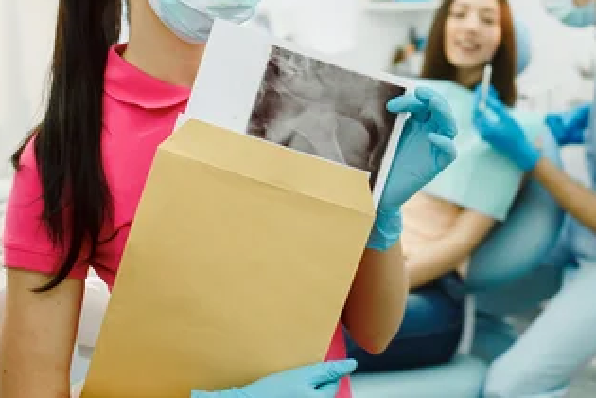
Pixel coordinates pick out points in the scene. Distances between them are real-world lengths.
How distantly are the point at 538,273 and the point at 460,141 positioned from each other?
0.45m

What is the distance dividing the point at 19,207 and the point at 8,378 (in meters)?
0.15

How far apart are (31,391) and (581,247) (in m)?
1.58

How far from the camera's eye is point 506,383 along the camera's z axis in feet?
6.50

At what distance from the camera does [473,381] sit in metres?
1.99

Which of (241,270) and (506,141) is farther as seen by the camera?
(506,141)

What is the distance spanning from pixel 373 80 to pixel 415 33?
9.08ft

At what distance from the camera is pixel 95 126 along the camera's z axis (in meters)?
1.01

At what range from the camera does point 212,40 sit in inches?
35.8

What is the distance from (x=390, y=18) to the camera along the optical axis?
3605mm

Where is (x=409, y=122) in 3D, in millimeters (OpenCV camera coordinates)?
(107, -73, 1018)

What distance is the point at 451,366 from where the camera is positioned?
202 centimetres

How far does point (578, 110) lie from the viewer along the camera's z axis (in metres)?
2.51

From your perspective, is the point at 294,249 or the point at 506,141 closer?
the point at 294,249

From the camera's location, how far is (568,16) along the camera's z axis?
2.24 meters

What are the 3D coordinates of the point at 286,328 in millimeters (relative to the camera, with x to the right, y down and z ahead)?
(-10, 119, 988)

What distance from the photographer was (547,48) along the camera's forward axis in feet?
11.3

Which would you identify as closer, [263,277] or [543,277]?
[263,277]

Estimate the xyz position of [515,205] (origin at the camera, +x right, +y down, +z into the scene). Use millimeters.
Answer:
(434, 13, 2130)

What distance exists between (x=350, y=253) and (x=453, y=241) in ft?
3.60

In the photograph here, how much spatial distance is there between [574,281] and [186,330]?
56.2 inches
